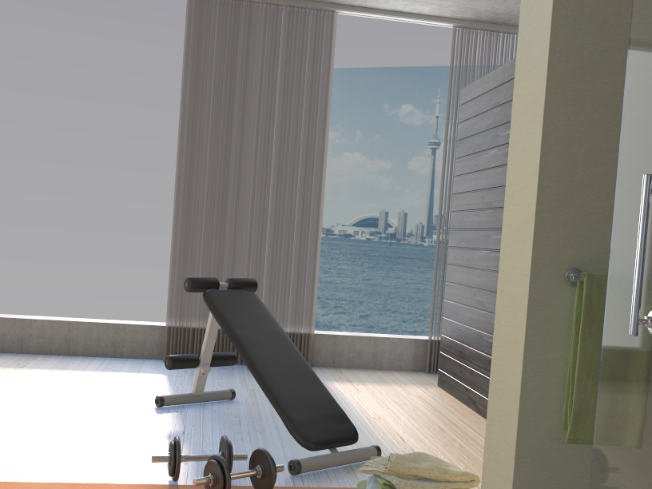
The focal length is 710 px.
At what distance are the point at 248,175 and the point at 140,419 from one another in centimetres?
223

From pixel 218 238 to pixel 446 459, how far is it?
8.62 ft

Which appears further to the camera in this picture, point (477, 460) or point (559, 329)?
point (477, 460)

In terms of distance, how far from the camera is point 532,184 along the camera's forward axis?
5.95ft

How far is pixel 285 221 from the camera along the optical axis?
539 cm

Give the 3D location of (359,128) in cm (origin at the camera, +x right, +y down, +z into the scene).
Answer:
(168, -590, 3620)

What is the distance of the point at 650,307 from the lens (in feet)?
4.38

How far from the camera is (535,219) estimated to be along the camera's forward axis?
179 centimetres

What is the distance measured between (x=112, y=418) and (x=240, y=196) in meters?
2.16

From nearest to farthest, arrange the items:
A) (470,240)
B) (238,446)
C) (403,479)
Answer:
(403,479) < (238,446) < (470,240)

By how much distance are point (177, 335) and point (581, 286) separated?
13.0 feet

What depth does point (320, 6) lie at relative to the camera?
5354 millimetres

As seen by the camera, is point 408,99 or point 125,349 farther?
point 408,99

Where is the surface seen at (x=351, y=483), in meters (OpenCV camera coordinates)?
(0.11, 0.99, 2.92)

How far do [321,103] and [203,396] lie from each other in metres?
2.48

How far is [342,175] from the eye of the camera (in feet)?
120

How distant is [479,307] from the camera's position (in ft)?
14.6

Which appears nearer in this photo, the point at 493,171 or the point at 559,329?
the point at 559,329

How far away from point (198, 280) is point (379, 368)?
2.27 m

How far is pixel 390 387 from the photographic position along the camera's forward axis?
16.2ft

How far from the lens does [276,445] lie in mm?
3369

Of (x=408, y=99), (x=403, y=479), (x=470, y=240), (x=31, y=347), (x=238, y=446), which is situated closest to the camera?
(x=403, y=479)

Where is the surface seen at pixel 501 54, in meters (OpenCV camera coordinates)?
(1.38, -1.49, 5.62)
